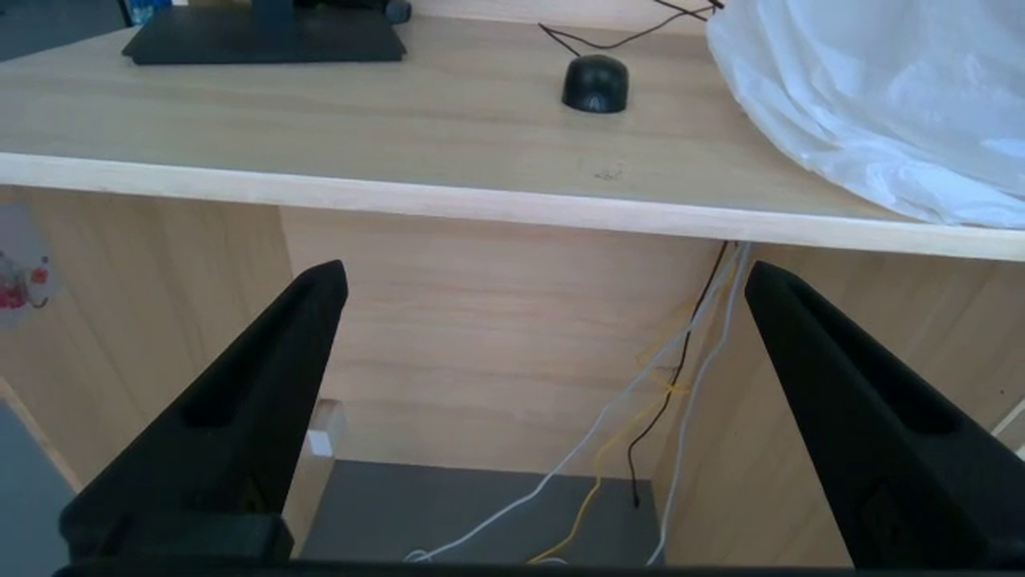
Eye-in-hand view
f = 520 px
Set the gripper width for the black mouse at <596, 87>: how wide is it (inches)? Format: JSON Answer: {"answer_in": 1.8}
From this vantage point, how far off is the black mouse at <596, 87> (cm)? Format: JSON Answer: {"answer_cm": 37.6}
